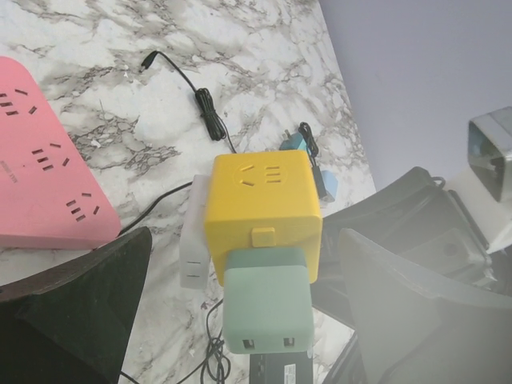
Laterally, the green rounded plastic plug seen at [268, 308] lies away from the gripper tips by 11 millimeters to the right.
